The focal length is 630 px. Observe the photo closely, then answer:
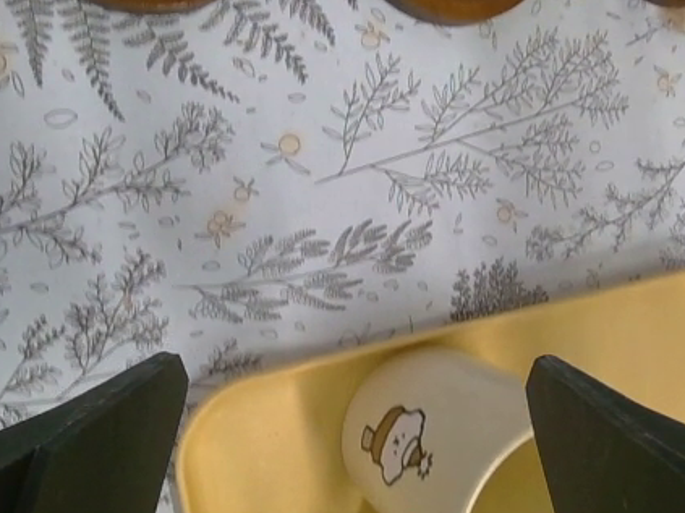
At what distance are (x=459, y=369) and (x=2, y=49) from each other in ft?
0.65

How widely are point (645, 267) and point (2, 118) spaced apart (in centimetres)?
30.3

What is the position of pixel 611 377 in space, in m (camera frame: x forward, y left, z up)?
(0.323, -0.142, -0.064)

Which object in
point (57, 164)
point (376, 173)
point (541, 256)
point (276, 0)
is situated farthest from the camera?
point (541, 256)

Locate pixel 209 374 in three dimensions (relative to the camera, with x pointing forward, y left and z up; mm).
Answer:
(252, 53, -47)

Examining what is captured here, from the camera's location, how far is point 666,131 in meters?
0.32

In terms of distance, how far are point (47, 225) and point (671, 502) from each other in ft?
0.70

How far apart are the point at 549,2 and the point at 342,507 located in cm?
25.0

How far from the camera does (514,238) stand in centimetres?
29.7

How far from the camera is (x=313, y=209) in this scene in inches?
10.28

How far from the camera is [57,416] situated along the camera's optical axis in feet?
0.34

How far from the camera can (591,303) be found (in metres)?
0.31

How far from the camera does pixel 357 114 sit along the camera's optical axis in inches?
10.40

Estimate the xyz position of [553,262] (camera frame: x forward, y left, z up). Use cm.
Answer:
(30.6, -10.4, -0.3)

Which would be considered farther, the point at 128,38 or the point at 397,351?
the point at 397,351

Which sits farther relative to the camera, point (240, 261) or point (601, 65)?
point (601, 65)

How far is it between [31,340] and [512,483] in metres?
0.19

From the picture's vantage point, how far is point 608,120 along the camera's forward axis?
310mm

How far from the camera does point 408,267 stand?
27.9 centimetres

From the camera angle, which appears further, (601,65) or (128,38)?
(601,65)

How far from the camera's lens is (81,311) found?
0.766 ft

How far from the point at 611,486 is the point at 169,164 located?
19.3cm

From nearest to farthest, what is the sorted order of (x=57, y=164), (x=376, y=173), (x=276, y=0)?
(x=57, y=164) → (x=276, y=0) → (x=376, y=173)
